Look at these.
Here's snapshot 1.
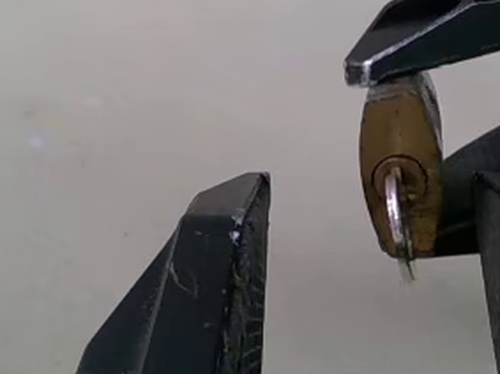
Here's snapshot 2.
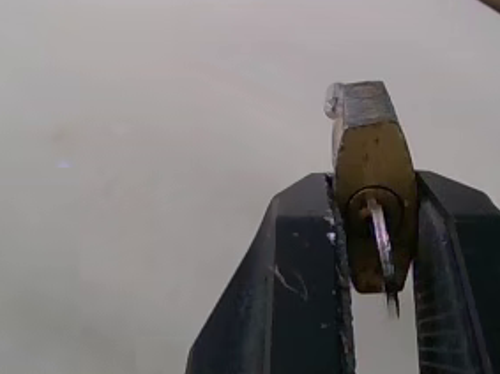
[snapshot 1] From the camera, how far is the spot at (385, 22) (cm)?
Somewhere near 10.4cm.
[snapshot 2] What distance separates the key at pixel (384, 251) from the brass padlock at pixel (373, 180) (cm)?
They're about 1.0cm apart.
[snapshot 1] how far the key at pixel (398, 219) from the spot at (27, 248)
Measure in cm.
The distance is about 15.0cm.
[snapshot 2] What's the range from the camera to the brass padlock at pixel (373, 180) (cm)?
About 9.4cm from the camera.
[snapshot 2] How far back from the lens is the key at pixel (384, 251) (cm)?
I'd estimate 8.9cm.
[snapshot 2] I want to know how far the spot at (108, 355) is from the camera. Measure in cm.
The spot at (108, 355) sits about 21.1cm away.
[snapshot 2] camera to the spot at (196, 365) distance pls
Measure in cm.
About 6.8cm.
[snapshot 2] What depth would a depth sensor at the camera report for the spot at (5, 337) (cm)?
Roughly 20.1cm from the viewpoint.
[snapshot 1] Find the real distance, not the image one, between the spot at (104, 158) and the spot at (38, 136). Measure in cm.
~2.4cm
